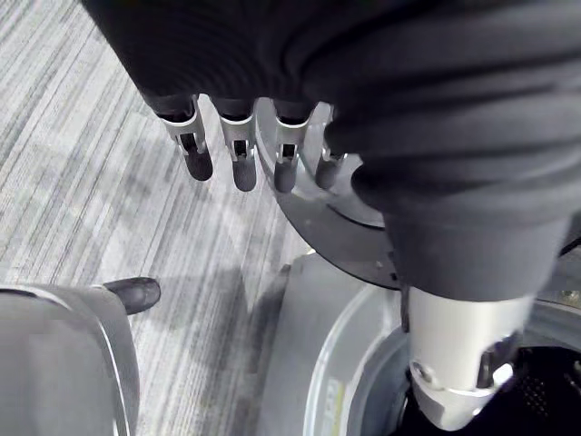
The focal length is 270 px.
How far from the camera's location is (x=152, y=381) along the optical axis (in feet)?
1.630

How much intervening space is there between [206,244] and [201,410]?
1.033 feet

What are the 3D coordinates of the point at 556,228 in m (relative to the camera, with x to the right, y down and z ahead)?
(0.063, 0.001, 0.067)

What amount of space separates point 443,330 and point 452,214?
0.047 m

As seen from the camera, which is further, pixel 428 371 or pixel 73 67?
pixel 73 67

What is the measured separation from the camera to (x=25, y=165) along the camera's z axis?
0.492 metres

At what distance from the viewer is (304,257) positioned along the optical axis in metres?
0.677

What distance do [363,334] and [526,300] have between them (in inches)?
13.88

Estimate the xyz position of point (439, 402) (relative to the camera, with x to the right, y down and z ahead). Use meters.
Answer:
(0.059, 0.073, 0.113)

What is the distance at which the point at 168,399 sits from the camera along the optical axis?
0.501 metres

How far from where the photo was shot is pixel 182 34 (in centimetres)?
6.0

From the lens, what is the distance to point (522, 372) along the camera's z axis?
0.266 m

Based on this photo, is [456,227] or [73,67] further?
[73,67]

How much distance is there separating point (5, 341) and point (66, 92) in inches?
23.60

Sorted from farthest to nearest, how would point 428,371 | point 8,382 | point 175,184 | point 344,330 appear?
point 175,184 → point 344,330 → point 8,382 → point 428,371

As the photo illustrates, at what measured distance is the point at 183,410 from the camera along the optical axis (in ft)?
1.661

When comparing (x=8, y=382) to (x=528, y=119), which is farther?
(x=8, y=382)

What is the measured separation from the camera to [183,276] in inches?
21.94

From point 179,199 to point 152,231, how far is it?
0.280 feet

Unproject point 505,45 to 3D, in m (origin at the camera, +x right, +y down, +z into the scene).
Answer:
(0.035, -0.030, 0.046)

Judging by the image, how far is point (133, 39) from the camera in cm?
6.4

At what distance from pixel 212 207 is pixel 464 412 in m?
0.575

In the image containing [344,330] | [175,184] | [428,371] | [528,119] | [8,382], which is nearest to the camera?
[528,119]
